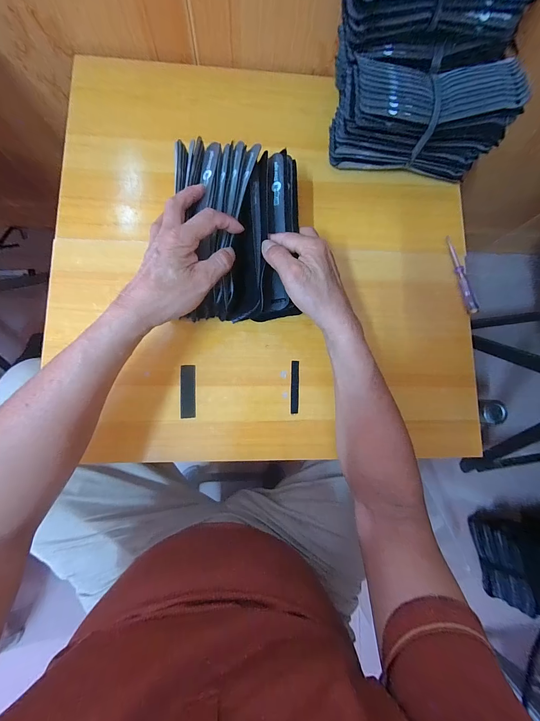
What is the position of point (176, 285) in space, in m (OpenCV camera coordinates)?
(-0.088, -0.070, 0.258)

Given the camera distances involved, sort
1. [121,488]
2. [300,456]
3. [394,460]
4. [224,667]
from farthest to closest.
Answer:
[121,488] > [300,456] > [394,460] > [224,667]

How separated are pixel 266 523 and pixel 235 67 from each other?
0.728 m

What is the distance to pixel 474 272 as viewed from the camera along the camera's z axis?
0.954m

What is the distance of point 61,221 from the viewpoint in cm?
38.0

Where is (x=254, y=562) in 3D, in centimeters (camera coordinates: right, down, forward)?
(-1.8, 24.0, 32.8)

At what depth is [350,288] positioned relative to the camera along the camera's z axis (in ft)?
1.343

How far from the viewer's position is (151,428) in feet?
1.178

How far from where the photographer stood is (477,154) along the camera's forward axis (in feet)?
1.256

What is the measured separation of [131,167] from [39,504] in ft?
1.464

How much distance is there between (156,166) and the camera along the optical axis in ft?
1.374

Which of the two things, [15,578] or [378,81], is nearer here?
[15,578]

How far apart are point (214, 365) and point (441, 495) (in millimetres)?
926

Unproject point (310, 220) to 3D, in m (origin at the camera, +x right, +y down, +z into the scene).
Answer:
(0.061, -0.209, 0.413)

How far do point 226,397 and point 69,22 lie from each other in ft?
1.903

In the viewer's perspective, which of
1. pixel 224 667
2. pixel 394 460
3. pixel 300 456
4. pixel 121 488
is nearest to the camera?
pixel 224 667

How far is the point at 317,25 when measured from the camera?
0.393 meters

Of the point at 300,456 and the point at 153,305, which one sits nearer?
the point at 153,305

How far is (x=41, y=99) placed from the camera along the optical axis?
19.19 inches

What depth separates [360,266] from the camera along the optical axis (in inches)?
16.07

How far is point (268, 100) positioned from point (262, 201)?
0.233m

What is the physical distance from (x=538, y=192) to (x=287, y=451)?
3.135 ft
